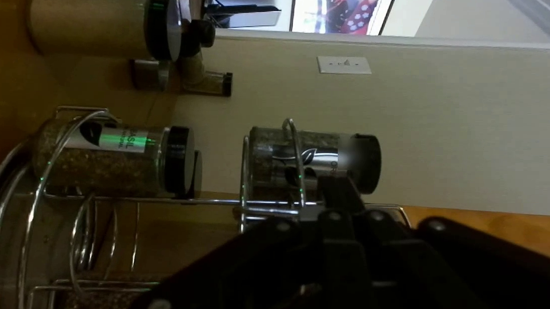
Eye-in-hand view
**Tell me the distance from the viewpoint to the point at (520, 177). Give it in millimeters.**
573 millimeters or so.

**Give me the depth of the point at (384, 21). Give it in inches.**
Close to 106.6 inches.

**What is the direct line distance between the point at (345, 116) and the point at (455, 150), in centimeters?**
Roughly 19.0 centimeters in a straight line.

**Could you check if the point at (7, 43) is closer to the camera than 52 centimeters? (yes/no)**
Yes.

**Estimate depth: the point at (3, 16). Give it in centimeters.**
The point at (3, 16) sits about 20.9 centimeters away.

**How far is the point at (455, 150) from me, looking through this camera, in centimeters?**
It's 61.2 centimeters away.

